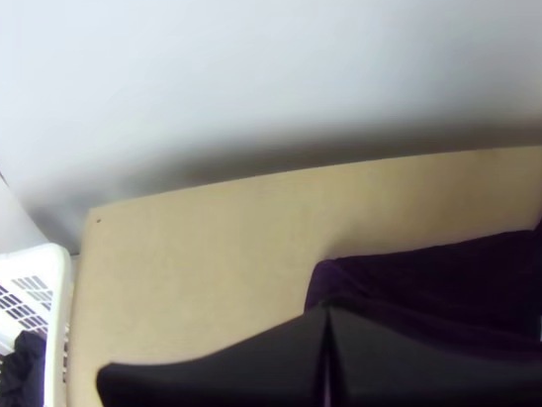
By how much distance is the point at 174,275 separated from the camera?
37.3 cm

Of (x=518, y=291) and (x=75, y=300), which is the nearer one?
(x=518, y=291)

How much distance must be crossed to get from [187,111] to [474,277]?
0.528 metres

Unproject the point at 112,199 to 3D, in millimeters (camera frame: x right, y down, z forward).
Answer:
(-377, -14, 745)

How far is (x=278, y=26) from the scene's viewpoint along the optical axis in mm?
482

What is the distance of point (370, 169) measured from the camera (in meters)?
0.437

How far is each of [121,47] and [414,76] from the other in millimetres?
513

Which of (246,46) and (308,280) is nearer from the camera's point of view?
(308,280)

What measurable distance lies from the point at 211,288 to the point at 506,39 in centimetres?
65.3

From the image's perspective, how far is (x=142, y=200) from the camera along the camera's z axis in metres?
0.454

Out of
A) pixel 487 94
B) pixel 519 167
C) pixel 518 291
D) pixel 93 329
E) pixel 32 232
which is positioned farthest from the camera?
pixel 32 232

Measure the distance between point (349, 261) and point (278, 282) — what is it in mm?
78

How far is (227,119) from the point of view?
61.5 cm

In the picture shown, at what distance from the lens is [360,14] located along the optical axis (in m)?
0.467

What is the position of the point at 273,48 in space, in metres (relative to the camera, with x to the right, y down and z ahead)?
(-0.003, -0.251, 0.513)

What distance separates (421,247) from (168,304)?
0.952 feet

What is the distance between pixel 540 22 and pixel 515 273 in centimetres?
51.1

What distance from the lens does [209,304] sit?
0.346m

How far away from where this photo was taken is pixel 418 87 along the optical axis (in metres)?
0.573

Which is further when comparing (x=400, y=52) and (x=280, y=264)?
(x=400, y=52)

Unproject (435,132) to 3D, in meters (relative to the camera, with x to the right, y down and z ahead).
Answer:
(0.344, -0.158, 0.655)

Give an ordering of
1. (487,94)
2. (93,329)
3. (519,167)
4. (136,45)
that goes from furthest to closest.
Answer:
1. (487,94)
2. (136,45)
3. (519,167)
4. (93,329)

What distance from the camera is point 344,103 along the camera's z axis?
60.0cm
